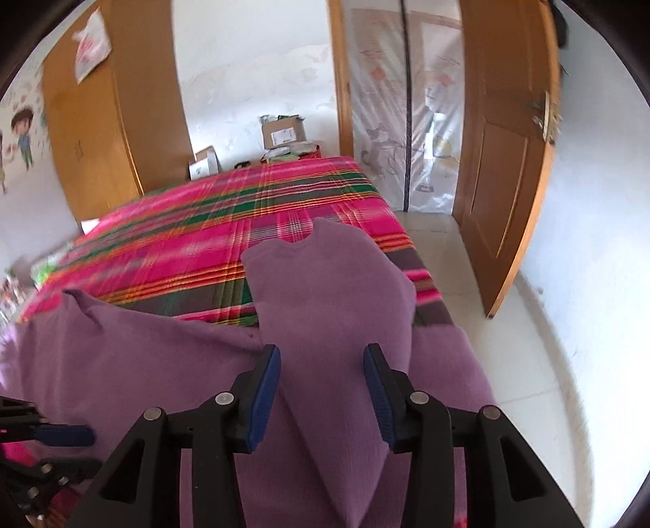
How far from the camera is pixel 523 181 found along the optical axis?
2.123ft

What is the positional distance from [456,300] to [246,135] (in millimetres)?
1478

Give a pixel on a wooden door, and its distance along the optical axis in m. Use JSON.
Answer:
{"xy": [504, 162], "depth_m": 0.782}

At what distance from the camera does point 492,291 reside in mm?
940

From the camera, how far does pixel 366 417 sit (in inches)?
4.41

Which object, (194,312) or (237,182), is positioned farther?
(237,182)

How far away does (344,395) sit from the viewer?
12.0 cm

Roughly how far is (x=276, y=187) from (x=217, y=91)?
1.270m

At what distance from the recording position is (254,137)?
1.254 m

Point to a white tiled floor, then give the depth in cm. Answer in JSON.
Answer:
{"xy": [527, 366], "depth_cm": 74.2}

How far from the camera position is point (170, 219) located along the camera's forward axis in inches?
15.09

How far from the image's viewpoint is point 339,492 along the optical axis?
87 mm

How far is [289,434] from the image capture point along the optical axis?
0.114 m

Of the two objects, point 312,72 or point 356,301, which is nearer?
point 356,301

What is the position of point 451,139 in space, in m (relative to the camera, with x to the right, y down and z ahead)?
(0.901, -1.019, 1.350)

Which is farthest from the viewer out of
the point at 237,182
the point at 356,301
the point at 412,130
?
the point at 412,130

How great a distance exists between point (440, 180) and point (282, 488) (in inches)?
76.28

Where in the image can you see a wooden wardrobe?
(101, 121)

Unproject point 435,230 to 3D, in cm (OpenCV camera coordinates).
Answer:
(77.1, -37.4, 155.3)

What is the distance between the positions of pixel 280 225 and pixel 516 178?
97.1cm
